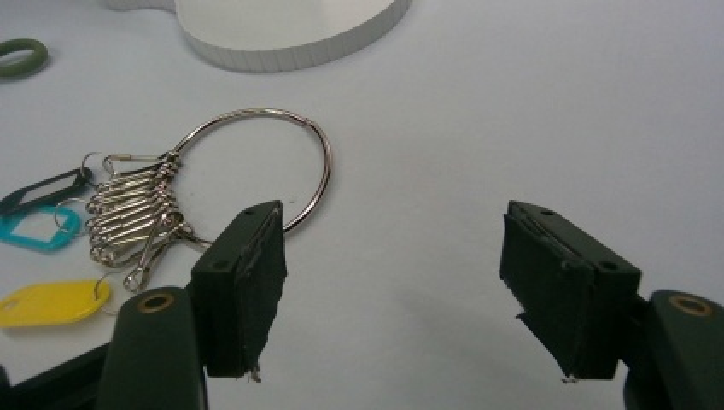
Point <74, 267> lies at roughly 16.8 cm from the camera.
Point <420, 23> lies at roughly 24.0 cm from the camera.
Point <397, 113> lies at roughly 19.8 cm from the camera.
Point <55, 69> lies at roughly 25.9 cm from the camera.
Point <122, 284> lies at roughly 15.9 cm from the camera.
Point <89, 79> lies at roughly 24.8 cm from the camera.
